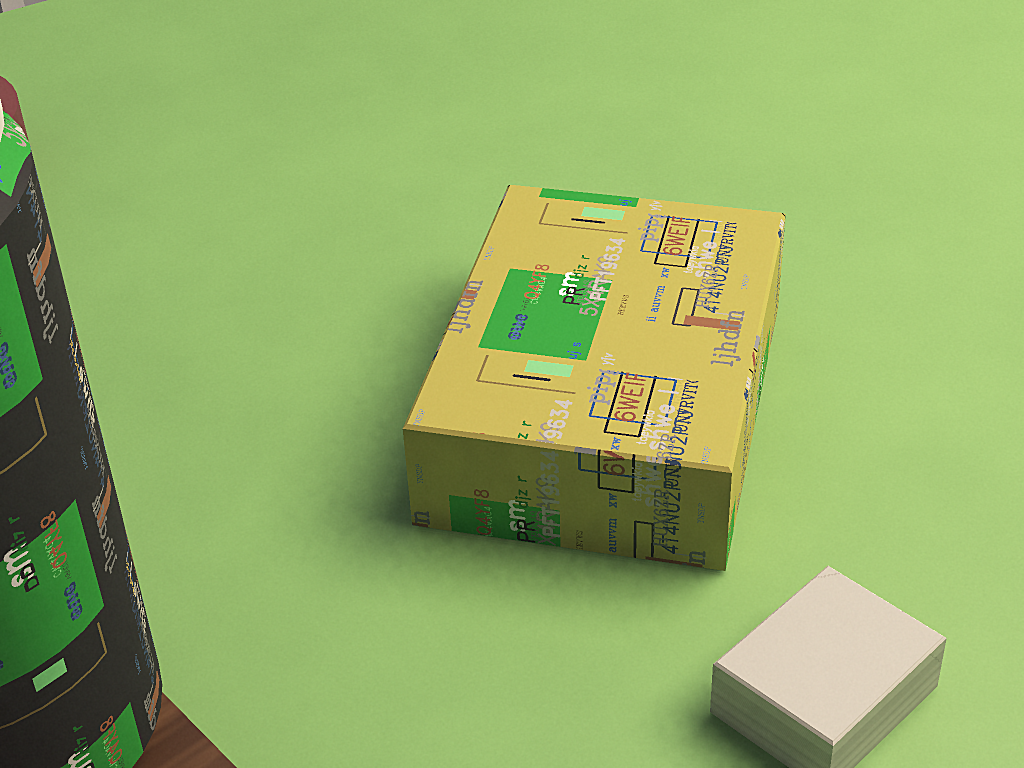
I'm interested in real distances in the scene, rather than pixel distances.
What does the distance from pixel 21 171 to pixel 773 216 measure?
0.669 feet

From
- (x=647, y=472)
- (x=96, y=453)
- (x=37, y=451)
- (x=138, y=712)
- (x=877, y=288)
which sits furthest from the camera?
(x=877, y=288)

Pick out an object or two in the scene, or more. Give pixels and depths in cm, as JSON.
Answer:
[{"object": "block", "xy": [826, 674], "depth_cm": 31.7}]

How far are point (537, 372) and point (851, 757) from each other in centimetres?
10.3

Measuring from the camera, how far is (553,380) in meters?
0.362

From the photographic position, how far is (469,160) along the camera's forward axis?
48.4cm

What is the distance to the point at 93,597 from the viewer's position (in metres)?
0.289

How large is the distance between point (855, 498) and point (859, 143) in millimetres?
145

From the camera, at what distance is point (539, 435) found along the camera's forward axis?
0.349 meters

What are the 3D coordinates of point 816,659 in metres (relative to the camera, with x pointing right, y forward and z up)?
(0.057, 0.320, -0.051)

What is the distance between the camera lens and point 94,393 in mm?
410

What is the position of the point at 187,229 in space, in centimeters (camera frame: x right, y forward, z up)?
(-8.7, 46.2, 4.1)

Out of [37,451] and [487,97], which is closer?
[37,451]

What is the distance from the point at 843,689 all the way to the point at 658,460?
5.9cm

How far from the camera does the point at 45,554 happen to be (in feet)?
0.898

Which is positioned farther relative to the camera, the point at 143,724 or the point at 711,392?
the point at 711,392

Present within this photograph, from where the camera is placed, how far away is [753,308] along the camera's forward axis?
379mm

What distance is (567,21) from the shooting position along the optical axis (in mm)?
544
